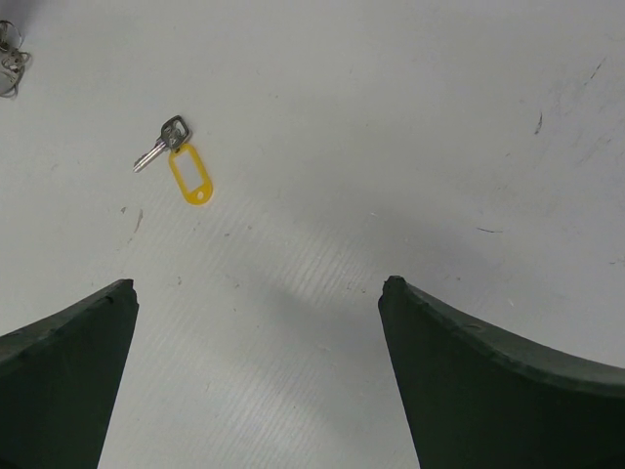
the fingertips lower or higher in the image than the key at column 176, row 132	lower
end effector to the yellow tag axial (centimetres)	15
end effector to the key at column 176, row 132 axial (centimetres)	17
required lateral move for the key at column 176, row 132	left
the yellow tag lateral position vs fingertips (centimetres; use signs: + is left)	+5
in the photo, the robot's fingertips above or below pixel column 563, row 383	above
